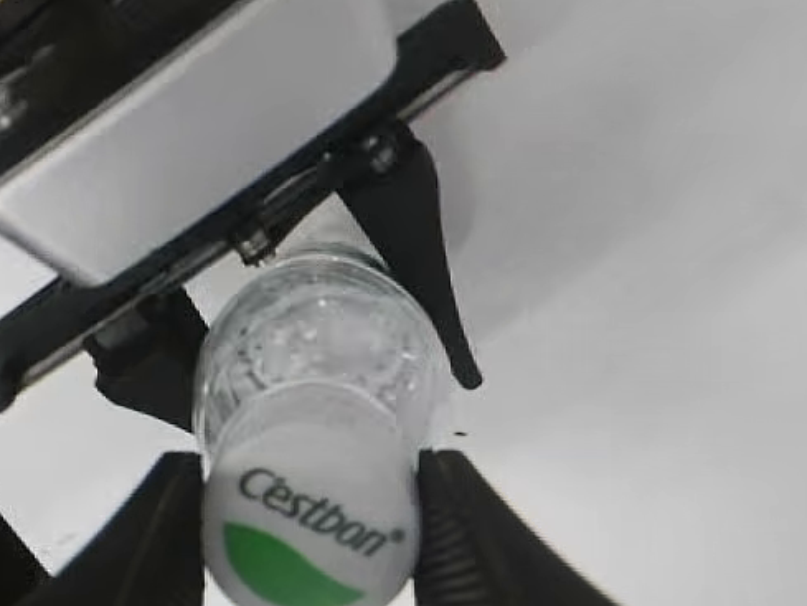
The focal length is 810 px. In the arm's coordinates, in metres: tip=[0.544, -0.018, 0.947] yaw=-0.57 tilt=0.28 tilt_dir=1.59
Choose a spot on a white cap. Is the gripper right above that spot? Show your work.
White cap: at (312, 530)
Spot straight below the gripper: (313, 512)
Gap right in the picture: about 0.003 m
Gap up in the picture: about 0.002 m
Picture right, in the arm's axes = (cos(yaw), sin(yaw)) = (cos(-0.57), sin(-0.57)) = (0.842, -0.540)
Picture up, in the arm's axes = (-sin(yaw), cos(yaw)) = (0.540, 0.842)
Move = gap right * picture right + gap up * picture up = 0.003 * (0.842, -0.540) + 0.002 * (0.540, 0.842) = (0.004, 0.000) m
Goal = tip + move = (0.544, -0.018) + (0.004, 0.000) = (0.548, -0.018) m
Length of the move = sqrt(0.004^2 + 0.000^2) = 0.004 m
Lined up (within 0.02 m)? 0.004 < 0.02, so yes
